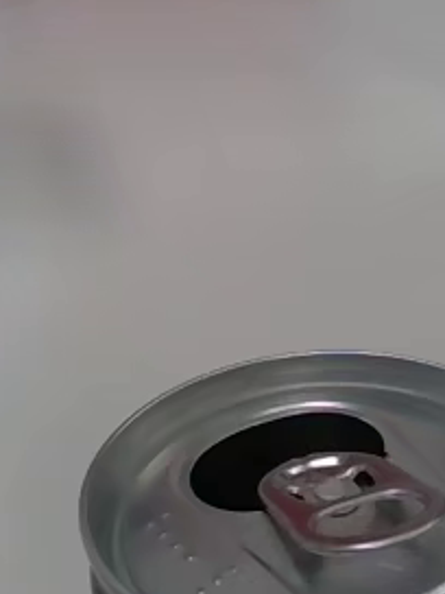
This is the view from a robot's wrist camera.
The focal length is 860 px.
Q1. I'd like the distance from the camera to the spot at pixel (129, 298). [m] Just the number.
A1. 0.326

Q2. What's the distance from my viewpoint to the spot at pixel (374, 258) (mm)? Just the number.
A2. 327

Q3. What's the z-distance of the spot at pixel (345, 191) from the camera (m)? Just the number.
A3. 0.376

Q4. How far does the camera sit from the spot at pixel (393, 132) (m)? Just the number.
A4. 0.421

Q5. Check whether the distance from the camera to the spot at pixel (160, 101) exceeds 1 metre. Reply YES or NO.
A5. NO.

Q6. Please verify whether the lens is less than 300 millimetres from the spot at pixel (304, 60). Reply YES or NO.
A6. NO.

